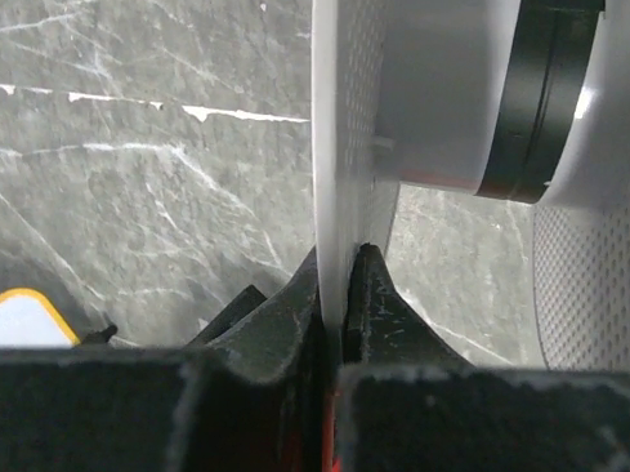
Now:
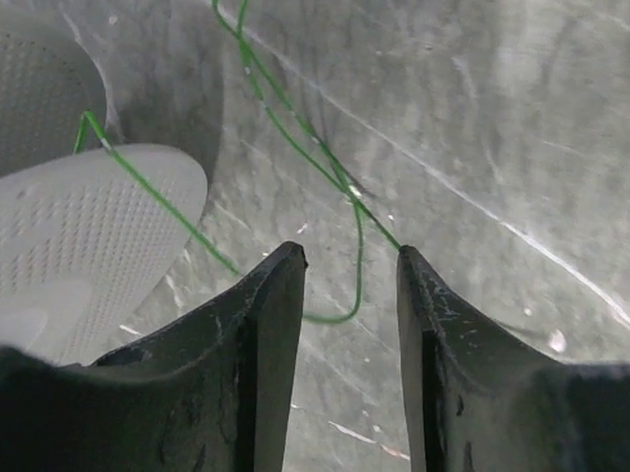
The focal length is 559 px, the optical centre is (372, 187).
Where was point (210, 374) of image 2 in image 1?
on the gripper
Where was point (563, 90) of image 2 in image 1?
out of view
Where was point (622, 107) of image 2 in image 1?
out of view
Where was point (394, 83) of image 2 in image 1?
out of view
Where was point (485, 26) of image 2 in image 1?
out of view
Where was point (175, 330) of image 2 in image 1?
on the gripper
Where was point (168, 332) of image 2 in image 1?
on the gripper
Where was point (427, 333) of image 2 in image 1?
on the gripper
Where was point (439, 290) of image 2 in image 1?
on the gripper
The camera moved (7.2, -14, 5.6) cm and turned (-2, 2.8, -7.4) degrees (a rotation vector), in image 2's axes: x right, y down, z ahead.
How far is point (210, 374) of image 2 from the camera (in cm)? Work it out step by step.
Match in image 1: it moves with the camera, so can't triangulate
Estimated depth ≈ 6.7 cm
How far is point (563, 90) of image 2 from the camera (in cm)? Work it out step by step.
Match in image 1: out of view, so can't triangulate
Estimated depth ≈ 18.0 cm
